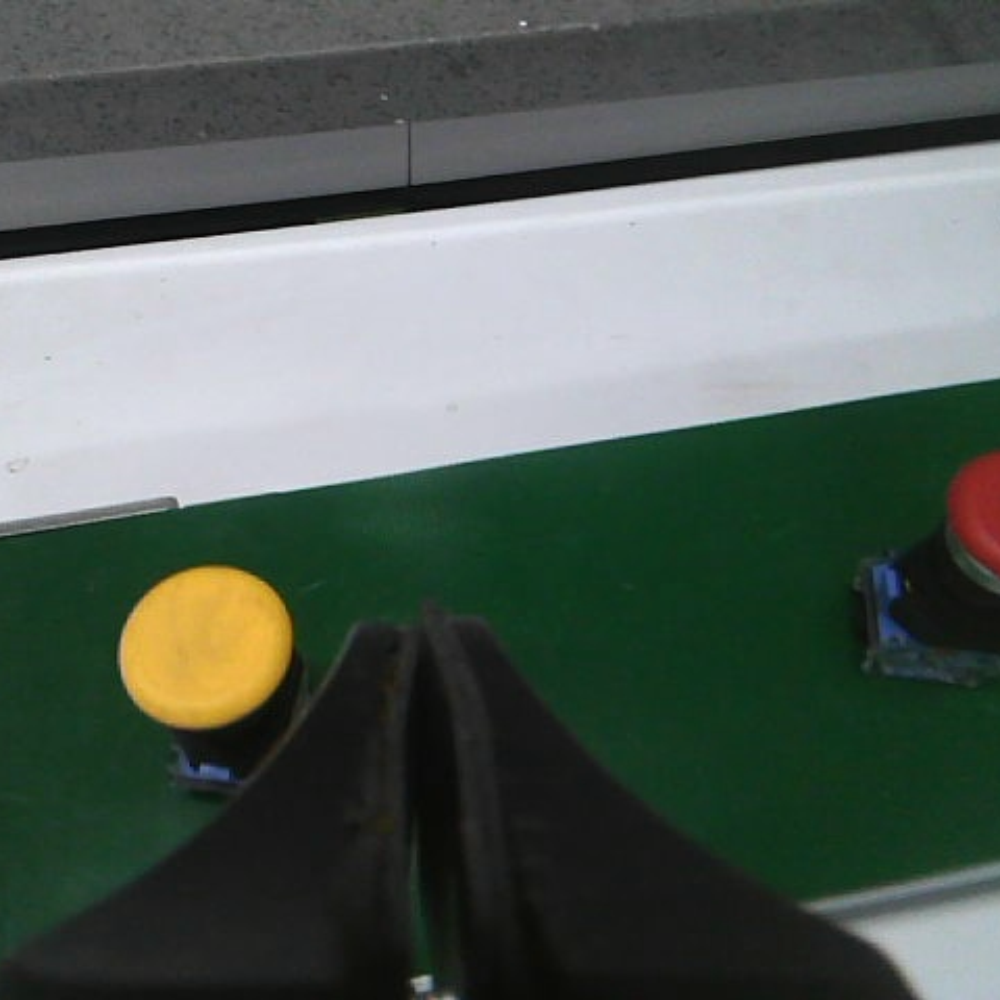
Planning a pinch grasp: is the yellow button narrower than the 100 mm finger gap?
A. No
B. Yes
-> B
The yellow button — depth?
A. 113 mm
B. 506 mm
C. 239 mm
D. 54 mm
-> C
